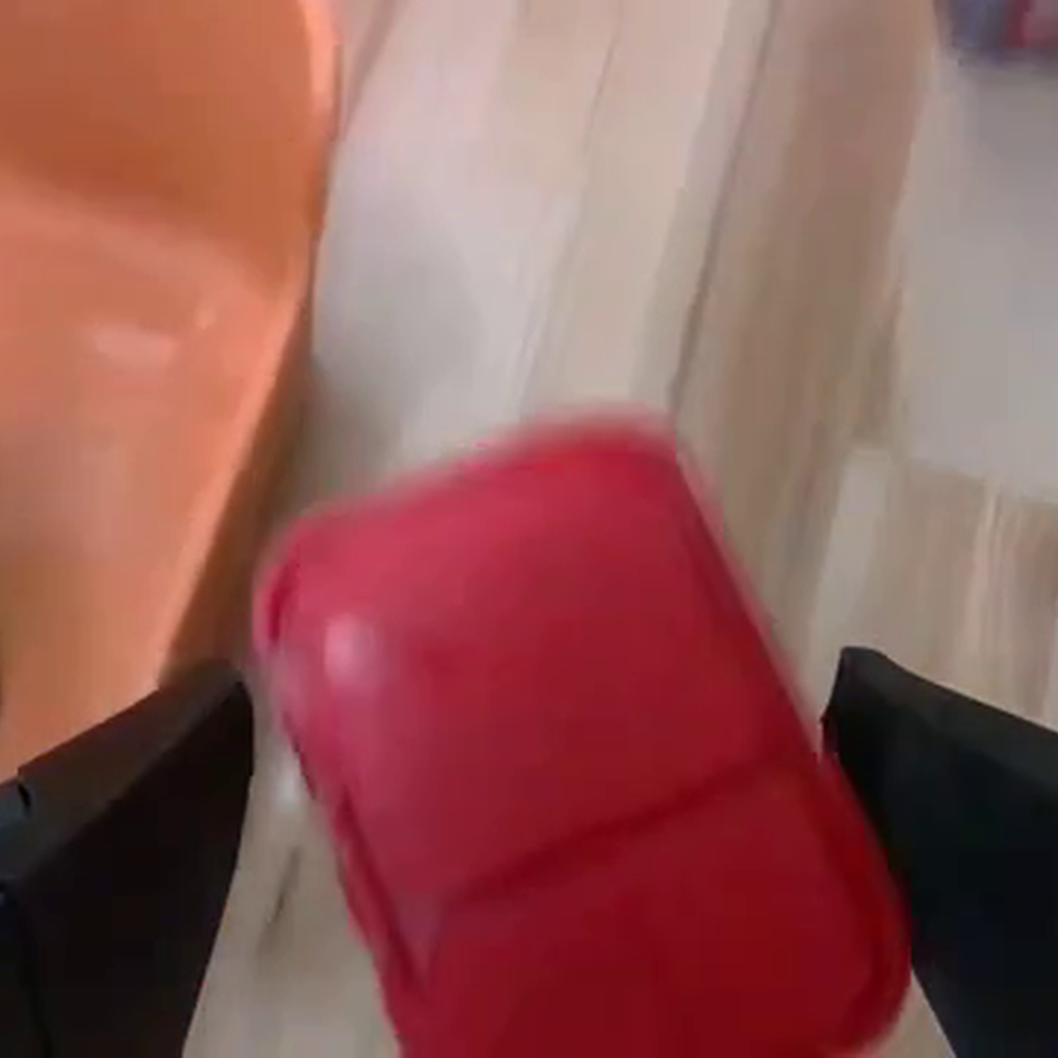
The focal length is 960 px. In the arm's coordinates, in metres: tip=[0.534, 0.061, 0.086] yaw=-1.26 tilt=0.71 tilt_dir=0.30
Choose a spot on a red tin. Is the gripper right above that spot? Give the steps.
Red tin: pixel (559, 739)
Spot straight below the gripper: (537, 704)
Offset right in the image ≈ 0.000 m
Offset up in the image ≈ -0.007 m
Image right, in the arm's axes = (cos(yaw), sin(yaw)) = (cos(-1.26), sin(-1.26)) = (0.306, -0.952)
Image up, in the arm's axes = (-sin(yaw), cos(yaw)) = (0.952, 0.306)
Move = offset right × image right + offset up × image up = 0.000 × (0.306, -0.952) + (-0.007) × (0.952, 0.306) = (-0.007, -0.002) m
Goal = tip + move = (0.534, 0.061) + (-0.007, -0.002) = (0.527, 0.059) m
Length of the move = √((-0.007)² + (-0.002)²) = 0.007 m
Lined up (within 0.02 m)? 0.007 < 0.02, so yes
